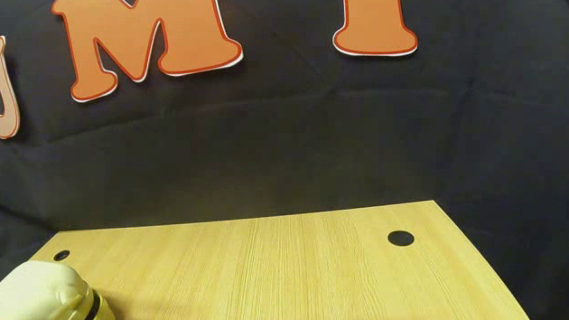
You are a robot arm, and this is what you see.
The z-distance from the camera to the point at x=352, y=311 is 38 cm.
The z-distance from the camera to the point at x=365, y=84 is 51 cm.
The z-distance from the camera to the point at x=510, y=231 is 68 cm.
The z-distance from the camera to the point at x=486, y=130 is 54 cm.
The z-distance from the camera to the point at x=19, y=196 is 59 cm.
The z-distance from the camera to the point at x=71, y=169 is 57 cm.
